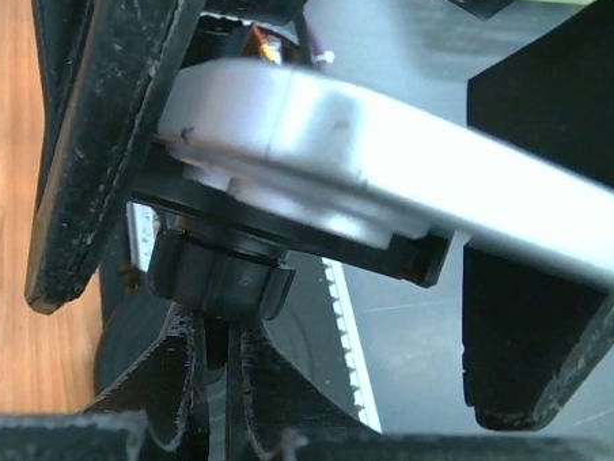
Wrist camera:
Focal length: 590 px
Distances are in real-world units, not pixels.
> Please compute the straight-line distance between point column 410, row 53 and point column 95, row 299.
33.7 centimetres
> Please compute the straight-line distance between point column 322, row 325 and point column 122, row 260.
12.5 centimetres
> Please compute the straight-line distance between point column 40, row 376 and point column 347, row 21.
36.6 centimetres
> please estimate depth for point column 95, row 299
30.9 centimetres
